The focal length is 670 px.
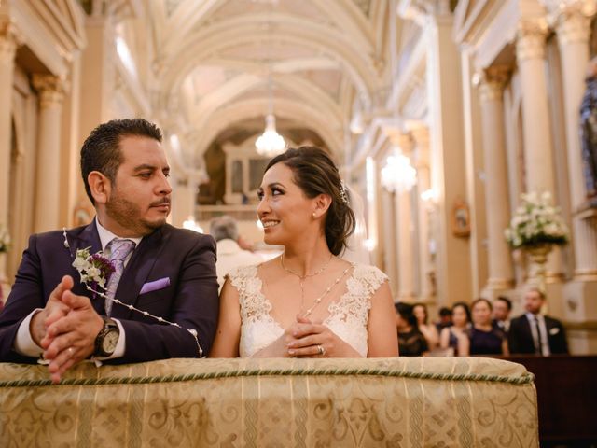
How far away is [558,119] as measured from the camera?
27.1ft

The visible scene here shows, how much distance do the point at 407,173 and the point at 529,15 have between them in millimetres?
4707

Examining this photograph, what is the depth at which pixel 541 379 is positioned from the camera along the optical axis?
578cm

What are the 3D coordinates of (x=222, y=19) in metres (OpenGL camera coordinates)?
(-2.23, 6.00, -19.55)

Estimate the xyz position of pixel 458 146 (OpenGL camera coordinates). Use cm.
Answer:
(281, 137, -1170)

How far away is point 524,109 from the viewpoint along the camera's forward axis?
8.37 metres

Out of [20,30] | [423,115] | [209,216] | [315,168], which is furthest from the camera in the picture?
[209,216]

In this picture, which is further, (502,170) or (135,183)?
(502,170)

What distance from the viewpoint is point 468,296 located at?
451 inches

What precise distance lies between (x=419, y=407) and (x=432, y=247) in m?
11.5

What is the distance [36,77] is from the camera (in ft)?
33.1

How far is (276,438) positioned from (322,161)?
1.30 metres

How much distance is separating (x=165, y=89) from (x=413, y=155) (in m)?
7.88

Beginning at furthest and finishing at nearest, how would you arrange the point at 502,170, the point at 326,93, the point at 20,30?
the point at 326,93
the point at 502,170
the point at 20,30

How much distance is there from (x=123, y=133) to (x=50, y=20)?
27.2 ft

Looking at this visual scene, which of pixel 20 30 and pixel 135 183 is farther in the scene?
pixel 20 30

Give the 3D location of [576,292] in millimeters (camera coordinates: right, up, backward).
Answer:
(2995, -740, -7199)

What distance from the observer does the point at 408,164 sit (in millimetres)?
12664

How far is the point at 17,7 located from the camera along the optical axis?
8.36 meters

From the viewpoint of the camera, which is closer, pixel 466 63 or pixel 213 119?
pixel 466 63

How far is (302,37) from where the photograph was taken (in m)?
20.0

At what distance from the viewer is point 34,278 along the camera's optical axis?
206cm

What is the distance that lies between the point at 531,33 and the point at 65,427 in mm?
7966
